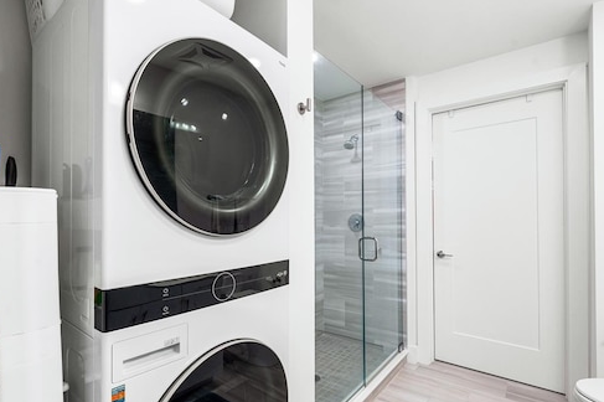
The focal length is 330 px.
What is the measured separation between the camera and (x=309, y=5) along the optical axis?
1.47m

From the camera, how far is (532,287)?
2.42 metres

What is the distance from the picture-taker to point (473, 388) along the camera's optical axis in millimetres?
2329

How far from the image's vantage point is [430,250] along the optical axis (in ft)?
9.19

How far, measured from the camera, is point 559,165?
2359 mm

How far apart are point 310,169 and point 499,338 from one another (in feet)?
7.18

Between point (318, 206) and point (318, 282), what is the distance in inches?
16.9

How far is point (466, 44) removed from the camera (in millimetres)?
2383

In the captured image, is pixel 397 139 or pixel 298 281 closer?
pixel 298 281

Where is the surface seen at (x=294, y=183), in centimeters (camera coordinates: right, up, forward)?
(-3, 7, 129)

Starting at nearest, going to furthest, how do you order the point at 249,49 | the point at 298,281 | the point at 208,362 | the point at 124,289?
the point at 124,289
the point at 208,362
the point at 249,49
the point at 298,281

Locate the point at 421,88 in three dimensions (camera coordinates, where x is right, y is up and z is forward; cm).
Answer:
(100, 94, 287)

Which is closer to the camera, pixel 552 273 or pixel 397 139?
pixel 552 273

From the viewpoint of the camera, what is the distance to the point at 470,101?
8.67ft

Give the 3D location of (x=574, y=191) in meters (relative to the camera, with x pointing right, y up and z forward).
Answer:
(1.74, 0.05, 2.19)

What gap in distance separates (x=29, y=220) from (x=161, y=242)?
10.7 inches

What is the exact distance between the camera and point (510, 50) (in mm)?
2468

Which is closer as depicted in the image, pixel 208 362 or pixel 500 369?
pixel 208 362

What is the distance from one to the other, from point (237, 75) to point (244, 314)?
74 centimetres

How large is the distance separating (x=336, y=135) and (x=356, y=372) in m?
1.52

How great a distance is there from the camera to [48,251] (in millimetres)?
703

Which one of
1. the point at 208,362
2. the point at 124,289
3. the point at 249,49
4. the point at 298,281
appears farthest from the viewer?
the point at 298,281

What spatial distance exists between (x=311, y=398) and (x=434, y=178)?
6.85 ft
